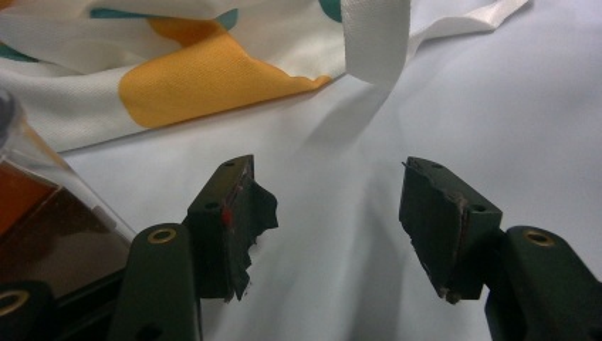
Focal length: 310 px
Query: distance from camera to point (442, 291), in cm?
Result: approx. 7.6 cm
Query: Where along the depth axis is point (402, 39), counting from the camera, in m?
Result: approx. 0.118 m
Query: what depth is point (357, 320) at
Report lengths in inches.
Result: approx. 4.1 in
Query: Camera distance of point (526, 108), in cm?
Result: approx. 16.3 cm
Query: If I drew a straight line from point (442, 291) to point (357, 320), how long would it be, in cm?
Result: approx. 3.7 cm
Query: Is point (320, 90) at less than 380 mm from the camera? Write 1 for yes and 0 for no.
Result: 1
